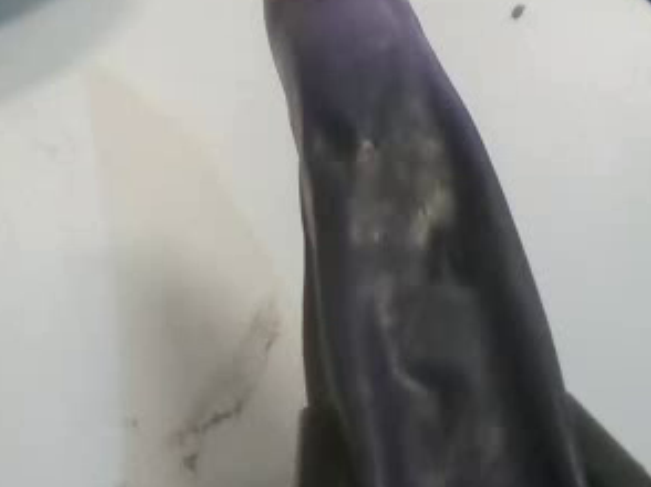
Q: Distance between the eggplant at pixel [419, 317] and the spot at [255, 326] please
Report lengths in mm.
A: 114 mm
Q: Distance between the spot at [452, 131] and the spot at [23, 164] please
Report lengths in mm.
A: 149 mm
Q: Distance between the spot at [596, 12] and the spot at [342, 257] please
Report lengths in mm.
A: 258 mm
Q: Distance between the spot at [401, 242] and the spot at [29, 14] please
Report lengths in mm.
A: 208 mm
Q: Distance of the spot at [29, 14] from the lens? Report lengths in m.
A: 0.356 m
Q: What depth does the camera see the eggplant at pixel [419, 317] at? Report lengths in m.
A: 0.172 m
